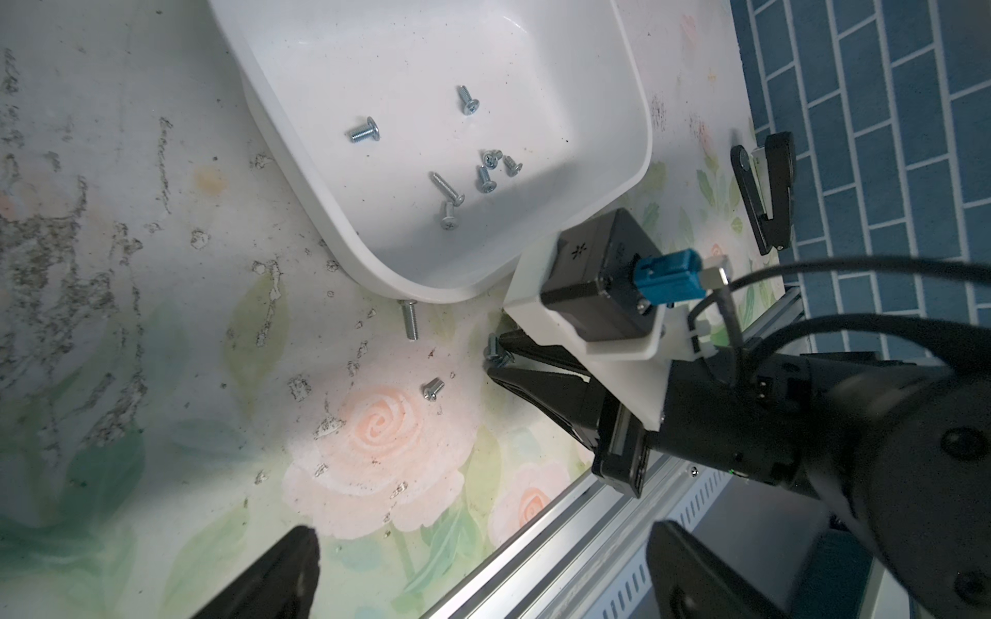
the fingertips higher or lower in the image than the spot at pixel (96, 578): Higher.
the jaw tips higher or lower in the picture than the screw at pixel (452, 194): Lower.
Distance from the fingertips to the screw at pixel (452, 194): 19.0 cm.
